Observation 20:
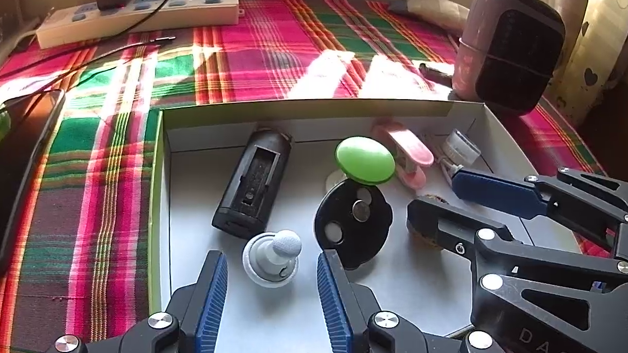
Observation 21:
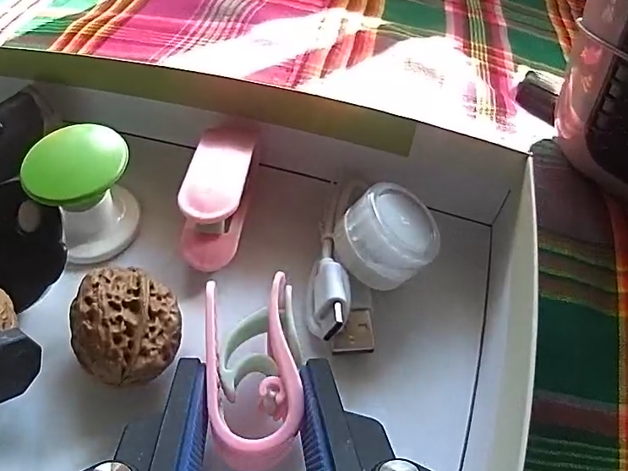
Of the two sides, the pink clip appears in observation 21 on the left.
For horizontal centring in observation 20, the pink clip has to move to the left.
